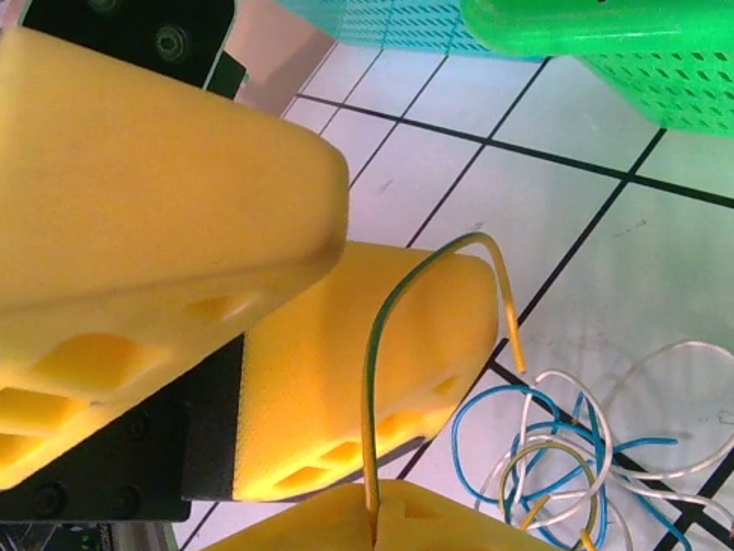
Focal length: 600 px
- Measure how far the spot at 505,396 and the spot at 589,542 are from each other.
(1) 4.2 inches (2) 1.2 inches (3) 2.7 inches (4) 1.8 inches
- (3)
- distance camera the spot at 413,301
(1) 3.9 inches (2) 8.2 inches
- (1)
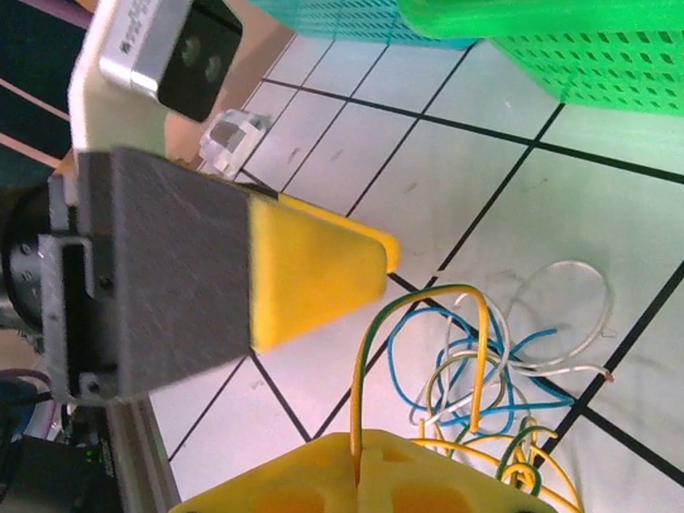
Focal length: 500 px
- Measure how far the spot at 424,283 and the spot at 521,4 are from each other.
(1) 9.0 inches (2) 5.6 inches
- (2)
- distance camera the spot at 85,321
(1) 22.1 inches (2) 2.3 inches (3) 10.4 inches (4) 4.9 inches
- (4)
